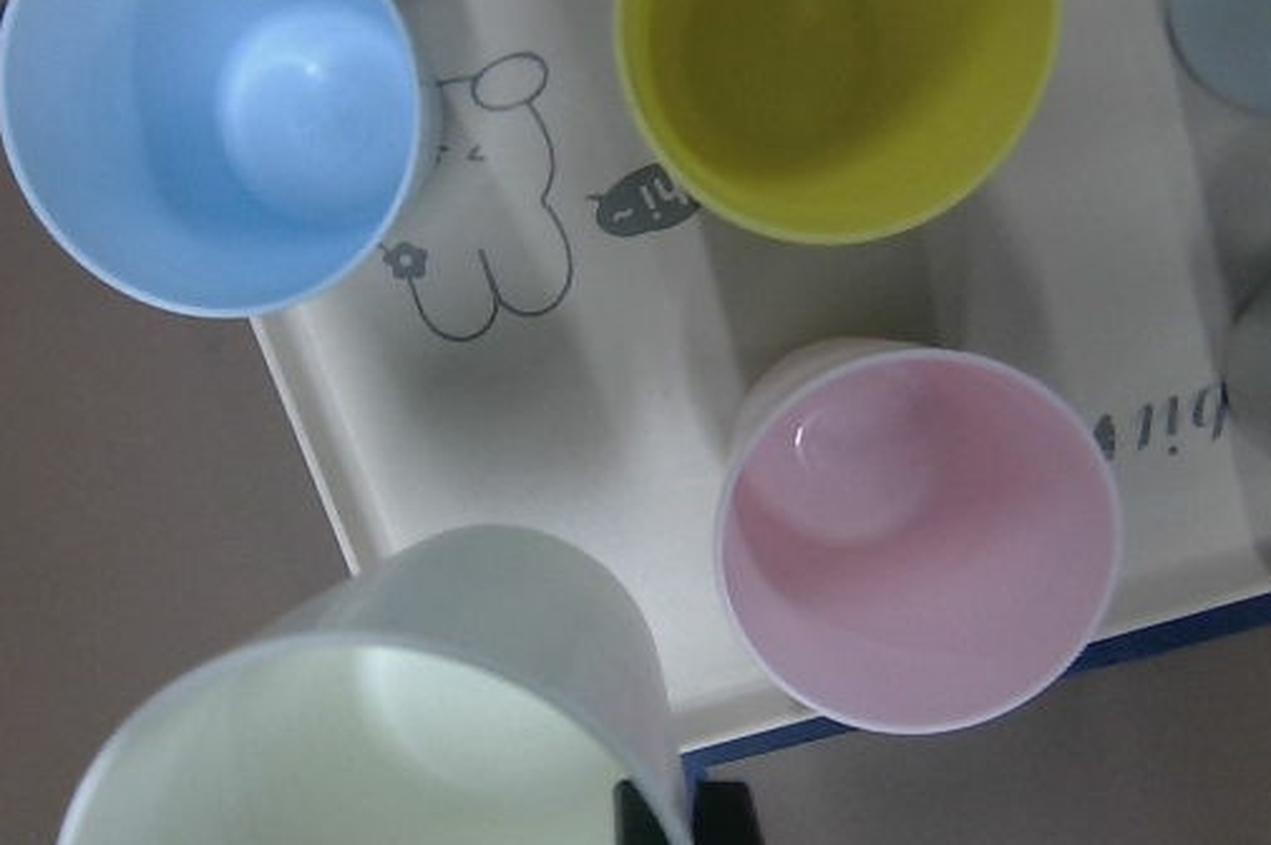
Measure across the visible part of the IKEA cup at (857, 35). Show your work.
Real size ≈ 7.5 cm
Edge pixels: (615, 35), (1055, 35)
Size in the image = 1055 − 615 = 440 px
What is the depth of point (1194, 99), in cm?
27.8
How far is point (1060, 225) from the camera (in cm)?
28.6
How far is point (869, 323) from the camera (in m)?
0.29
